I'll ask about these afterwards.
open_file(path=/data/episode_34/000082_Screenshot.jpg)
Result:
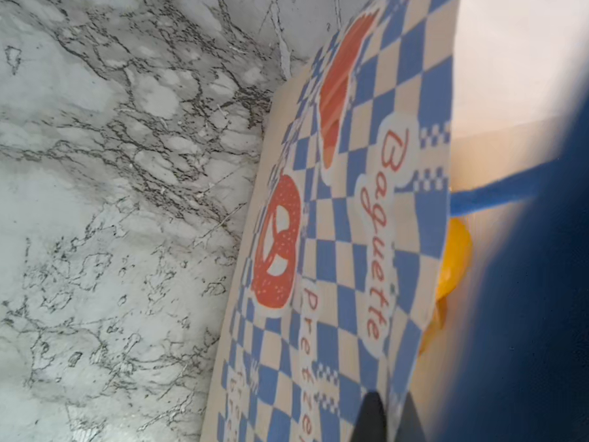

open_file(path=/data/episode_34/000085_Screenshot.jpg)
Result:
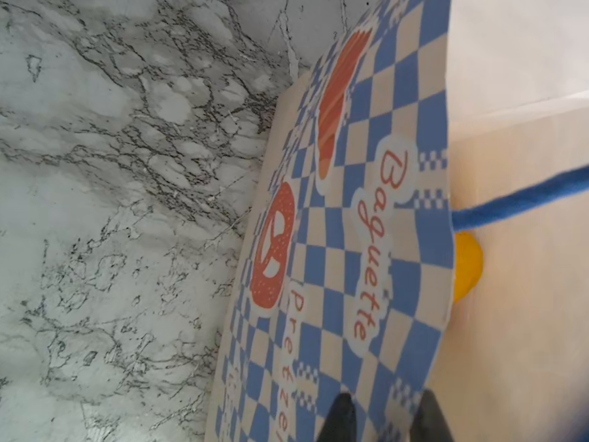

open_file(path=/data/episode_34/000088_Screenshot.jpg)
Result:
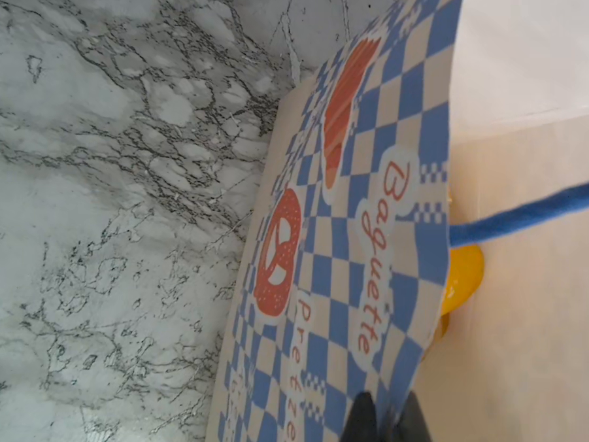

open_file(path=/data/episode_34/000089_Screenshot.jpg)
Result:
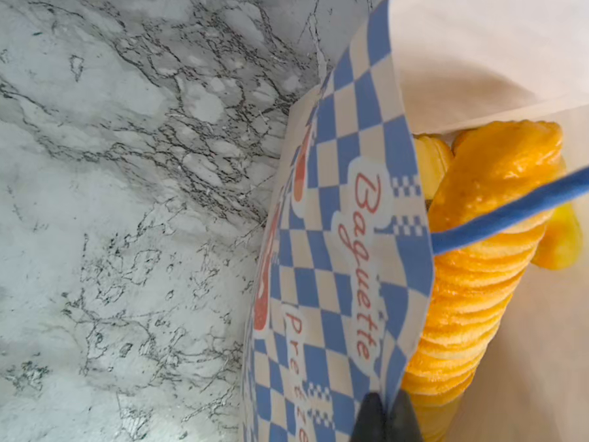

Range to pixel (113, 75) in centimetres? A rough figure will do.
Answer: 31 centimetres.
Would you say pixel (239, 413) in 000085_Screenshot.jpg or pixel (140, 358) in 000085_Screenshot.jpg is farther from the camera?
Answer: Pixel (140, 358) in 000085_Screenshot.jpg.
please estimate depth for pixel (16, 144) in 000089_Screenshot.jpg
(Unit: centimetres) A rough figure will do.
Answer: 30 centimetres.
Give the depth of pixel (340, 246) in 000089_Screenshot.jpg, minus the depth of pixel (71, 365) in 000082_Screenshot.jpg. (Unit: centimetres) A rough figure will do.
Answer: -21 centimetres.
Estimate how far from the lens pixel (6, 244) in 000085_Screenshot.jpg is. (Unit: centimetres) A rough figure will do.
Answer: 30 centimetres.
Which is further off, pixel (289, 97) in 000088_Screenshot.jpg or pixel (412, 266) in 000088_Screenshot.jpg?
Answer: Pixel (289, 97) in 000088_Screenshot.jpg.
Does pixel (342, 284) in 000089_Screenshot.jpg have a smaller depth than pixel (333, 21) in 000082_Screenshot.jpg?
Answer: Yes.
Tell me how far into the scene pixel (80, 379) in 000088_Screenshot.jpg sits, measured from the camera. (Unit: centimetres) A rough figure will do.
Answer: 32 centimetres.
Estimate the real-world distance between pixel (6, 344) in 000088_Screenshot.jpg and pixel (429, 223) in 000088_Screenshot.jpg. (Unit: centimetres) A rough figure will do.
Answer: 30 centimetres.
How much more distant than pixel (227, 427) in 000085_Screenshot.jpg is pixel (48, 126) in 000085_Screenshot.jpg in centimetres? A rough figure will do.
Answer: 14 centimetres.
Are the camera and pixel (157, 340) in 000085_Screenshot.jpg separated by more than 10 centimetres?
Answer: Yes.
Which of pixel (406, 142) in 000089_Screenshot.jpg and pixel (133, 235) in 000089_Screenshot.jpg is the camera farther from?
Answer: Pixel (133, 235) in 000089_Screenshot.jpg.
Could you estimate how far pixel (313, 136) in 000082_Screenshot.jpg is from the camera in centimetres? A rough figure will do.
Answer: 13 centimetres.
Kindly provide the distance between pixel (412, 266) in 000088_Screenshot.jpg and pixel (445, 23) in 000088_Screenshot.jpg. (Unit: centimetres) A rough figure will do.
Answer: 5 centimetres.
